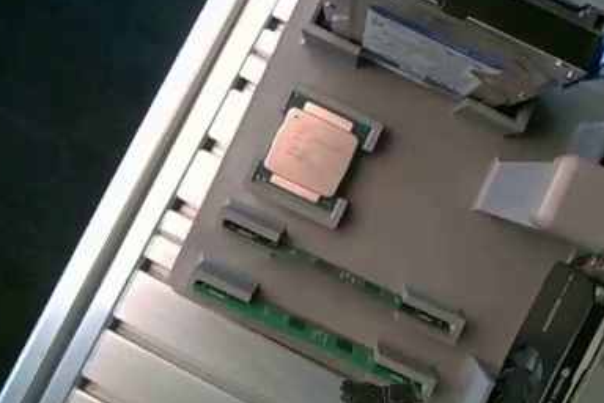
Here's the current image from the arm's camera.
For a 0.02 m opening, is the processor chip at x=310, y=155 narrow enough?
No
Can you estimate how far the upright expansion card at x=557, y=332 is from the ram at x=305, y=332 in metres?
0.13 m
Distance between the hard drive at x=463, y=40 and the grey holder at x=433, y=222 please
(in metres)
0.15 m
